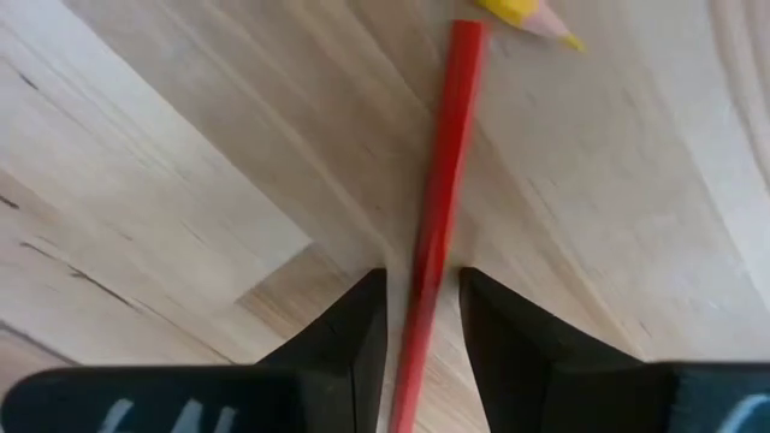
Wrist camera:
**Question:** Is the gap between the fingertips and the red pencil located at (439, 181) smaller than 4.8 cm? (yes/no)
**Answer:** yes

